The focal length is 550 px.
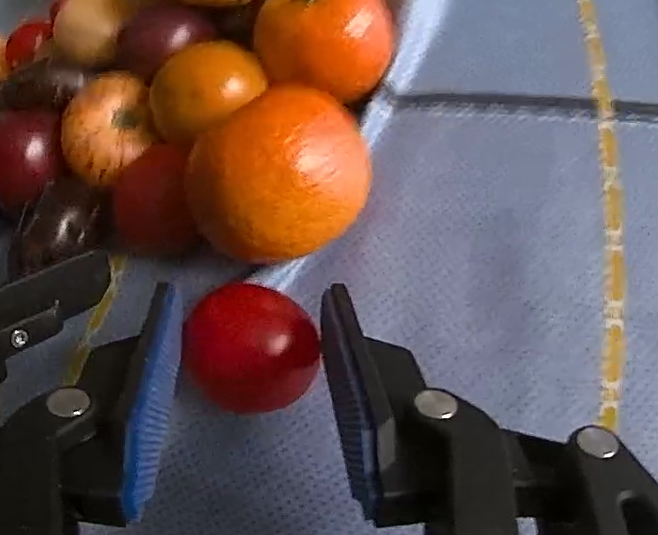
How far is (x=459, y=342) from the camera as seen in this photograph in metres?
0.13

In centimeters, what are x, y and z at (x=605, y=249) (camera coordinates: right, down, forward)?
(7.5, -0.2, 13.4)

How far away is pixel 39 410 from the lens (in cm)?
7.2

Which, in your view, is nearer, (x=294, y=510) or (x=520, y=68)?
(x=294, y=510)

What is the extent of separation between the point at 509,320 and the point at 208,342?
0.241ft

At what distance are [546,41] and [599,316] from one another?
0.326 feet

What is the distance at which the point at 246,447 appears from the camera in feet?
0.44

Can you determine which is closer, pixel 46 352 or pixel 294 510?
pixel 294 510

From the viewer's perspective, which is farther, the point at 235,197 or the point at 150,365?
the point at 235,197

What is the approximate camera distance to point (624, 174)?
0.14 metres

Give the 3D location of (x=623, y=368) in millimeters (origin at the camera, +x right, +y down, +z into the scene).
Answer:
(73, 28, 119)

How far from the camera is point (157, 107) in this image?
15.9 cm

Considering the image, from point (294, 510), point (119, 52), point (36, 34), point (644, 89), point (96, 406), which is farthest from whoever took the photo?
point (36, 34)

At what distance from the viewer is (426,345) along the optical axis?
5.32 inches

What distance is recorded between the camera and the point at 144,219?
0.500 feet

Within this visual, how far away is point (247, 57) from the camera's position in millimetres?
159

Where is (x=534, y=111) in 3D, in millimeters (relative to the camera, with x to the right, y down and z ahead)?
(66, -46, 158)

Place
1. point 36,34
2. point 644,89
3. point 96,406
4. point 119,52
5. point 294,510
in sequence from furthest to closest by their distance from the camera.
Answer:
point 36,34, point 119,52, point 644,89, point 294,510, point 96,406

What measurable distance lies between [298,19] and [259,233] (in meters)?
0.07

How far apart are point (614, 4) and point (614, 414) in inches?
5.75

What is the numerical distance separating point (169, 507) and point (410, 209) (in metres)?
0.10

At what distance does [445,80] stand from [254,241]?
0.289 feet

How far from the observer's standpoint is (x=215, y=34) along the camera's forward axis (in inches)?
6.94
